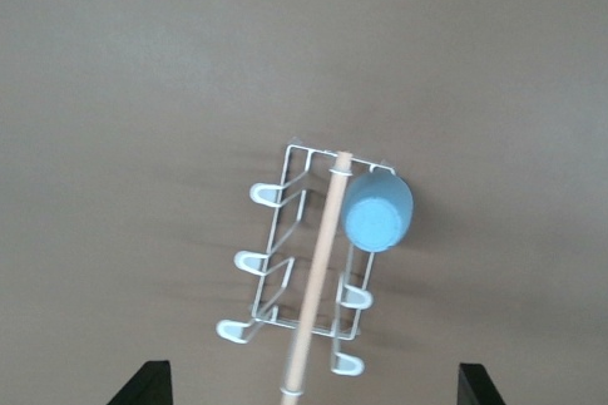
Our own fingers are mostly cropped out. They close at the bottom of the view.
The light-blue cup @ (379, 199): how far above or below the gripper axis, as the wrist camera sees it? up 4.5 cm
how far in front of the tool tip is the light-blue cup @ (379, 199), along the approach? about 28.7 cm
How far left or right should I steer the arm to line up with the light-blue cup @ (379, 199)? right 4.1 cm
